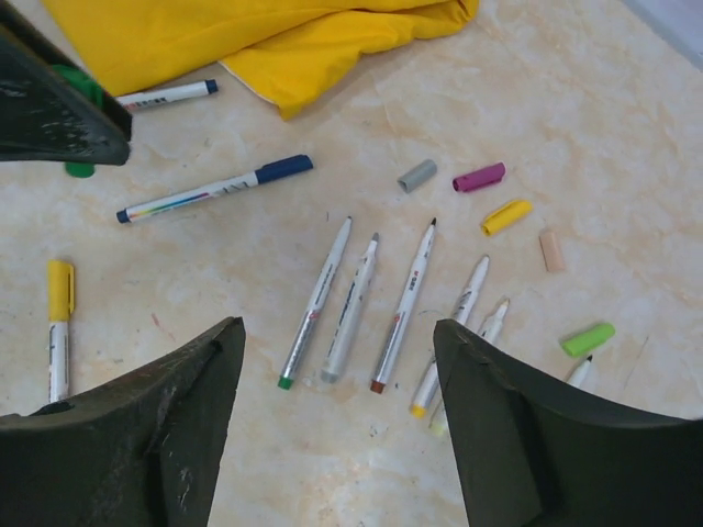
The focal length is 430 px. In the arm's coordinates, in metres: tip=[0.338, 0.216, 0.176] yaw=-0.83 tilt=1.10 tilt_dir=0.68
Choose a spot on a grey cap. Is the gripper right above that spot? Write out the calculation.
Grey cap: pixel (425, 169)
Going straight down, the gripper lands at: (314, 345)
Offset right in the image ~ 0.080 m
Offset up in the image ~ 0.132 m
Image right, in the arm's axes = (cos(yaw), sin(yaw)) = (cos(-0.83), sin(-0.83)) = (0.675, -0.738)
Image up, in the arm's axes = (-sin(yaw), cos(yaw)) = (0.738, 0.675)
Move = offset right * image right + offset up * image up = 0.080 * (0.675, -0.738) + 0.132 * (0.738, 0.675) = (0.151, 0.030) m
Goal = tip + move = (0.338, 0.216) + (0.151, 0.030) = (0.489, 0.246) m
Length of the move = sqrt(0.151**2 + 0.030**2) = 0.154 m
Lined up (within 0.02 m)? 0.154 >= 0.02, so no
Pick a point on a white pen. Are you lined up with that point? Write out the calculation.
White pen: pixel (393, 340)
Going straight down, the gripper lands at: (314, 345)
Offset right in the image ~ 0.054 m
Offset up in the image ~ 0.003 m
Image right, in the arm's axes = (cos(yaw), sin(yaw)) = (cos(-0.83), sin(-0.83)) = (0.675, -0.738)
Image up, in the arm's axes = (-sin(yaw), cos(yaw)) = (0.738, 0.675)
Move = offset right * image right + offset up * image up = 0.054 * (0.675, -0.738) + 0.003 * (0.738, 0.675) = (0.039, -0.038) m
Goal = tip + move = (0.338, 0.216) + (0.039, -0.038) = (0.377, 0.178) m
Length of the move = sqrt(0.039**2 + (-0.038)**2) = 0.054 m
Lined up (within 0.02 m)? 0.054 >= 0.02, so no
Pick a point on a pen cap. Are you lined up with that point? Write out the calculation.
Pen cap: pixel (59, 269)
Going straight down, the gripper lands at: (314, 345)
Offset right in the image ~ -0.172 m
Offset up in the image ~ 0.046 m
Image right, in the arm's axes = (cos(yaw), sin(yaw)) = (cos(-0.83), sin(-0.83)) = (0.675, -0.738)
Image up, in the arm's axes = (-sin(yaw), cos(yaw)) = (0.738, 0.675)
Move = offset right * image right + offset up * image up = -0.172 * (0.675, -0.738) + 0.046 * (0.738, 0.675) = (-0.082, 0.158) m
Goal = tip + move = (0.338, 0.216) + (-0.082, 0.158) = (0.256, 0.374) m
Length of the move = sqrt((-0.082)**2 + 0.158**2) = 0.178 m
Lined up (within 0.02 m)? 0.178 >= 0.02, so no
